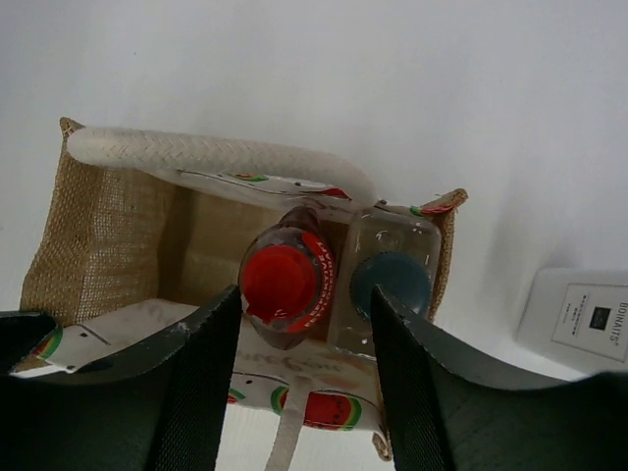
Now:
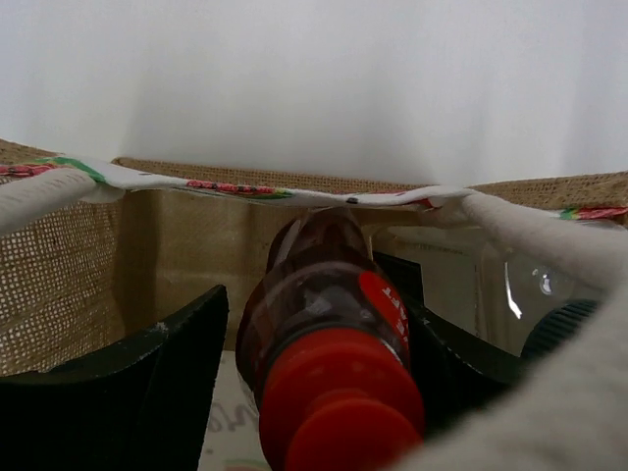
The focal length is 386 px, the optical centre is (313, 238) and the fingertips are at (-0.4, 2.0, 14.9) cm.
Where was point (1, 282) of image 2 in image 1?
[102, 220]
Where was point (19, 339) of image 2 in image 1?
[103, 257]
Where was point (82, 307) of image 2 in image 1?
[139, 253]
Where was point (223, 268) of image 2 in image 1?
[233, 257]
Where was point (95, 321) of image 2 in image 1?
[144, 266]
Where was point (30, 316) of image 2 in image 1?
[111, 246]
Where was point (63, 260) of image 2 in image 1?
[134, 219]
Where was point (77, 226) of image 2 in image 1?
[145, 202]
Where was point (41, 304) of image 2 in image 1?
[118, 241]
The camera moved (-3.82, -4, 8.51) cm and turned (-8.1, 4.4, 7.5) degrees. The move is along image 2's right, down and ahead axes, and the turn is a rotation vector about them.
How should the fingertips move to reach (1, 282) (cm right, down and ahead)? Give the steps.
Same point in image 1: (102, 220)
Lens distortion: small
Without the rotation = (102, 220) rotated by (8.1, -4.4, -7.5) degrees = (55, 194)
Disparity in y = 194 - 282 = -88 px
Pixels from centre = 194 - 238 = -44 px
Depth = (focal length * move down - pixels from centre * move ahead) / disparity = (386 * (-4) - (-44) * 8.51) / (-88) = (-1544 - (-374.44)) / (-88) = -1169.56 / (-88) = 13.3 cm
Right of the camera ~ -10.9 cm
Down from the camera ~ 1.5 cm
From the fingertips = (right, down, depth) - fingertips = (-10.9, 1.5, 13.3) - (-0.4, 2.0, 14.9) = (-10.5, -0.5, -1.6) cm
Would the fingertips close on that exact spot? no
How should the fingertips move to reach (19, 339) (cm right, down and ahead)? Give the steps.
Same point in image 1: (103, 257)
Lens distortion: small
Without the rotation = (103, 257) rotated by (8.1, -4.4, -7.5) degrees = (64, 233)
Disparity in y = 233 - 339 = -106 px
Pixels from centre = 233 - 238 = -5 px
Depth = (focal length * move down - pixels from centre * move ahead) / disparity = (386 * (-4) - (-5) * 8.51) / (-106) = (-1544 - (-42.55)) / (-106) = -1501.45 / (-106) = 14.2 cm
Right of the camera ~ -11.0 cm
Down from the camera ~ 3.7 cm
From the fingertips = (right, down, depth) - fingertips = (-11.0, 3.7, 14.2) - (-0.4, 2.0, 14.9) = (-10.6, 1.7, -0.7) cm
Would the fingertips close on that exact spot? no
